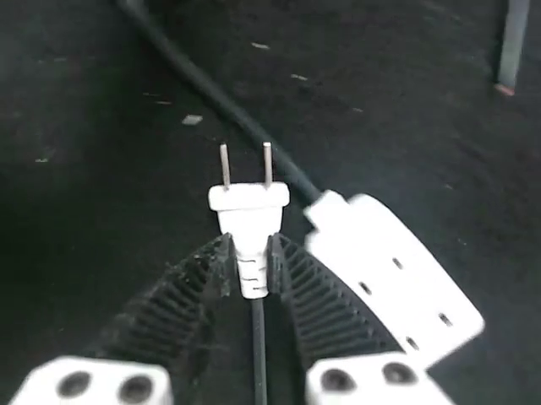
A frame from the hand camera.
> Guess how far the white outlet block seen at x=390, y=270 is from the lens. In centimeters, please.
approximately 12 centimeters
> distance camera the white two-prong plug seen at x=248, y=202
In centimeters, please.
approximately 12 centimeters
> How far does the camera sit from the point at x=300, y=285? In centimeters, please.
approximately 10 centimeters
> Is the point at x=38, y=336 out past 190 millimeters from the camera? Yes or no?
no
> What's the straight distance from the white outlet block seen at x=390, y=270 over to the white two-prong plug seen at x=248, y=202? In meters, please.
approximately 0.05 meters
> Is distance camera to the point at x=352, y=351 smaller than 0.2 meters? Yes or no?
yes
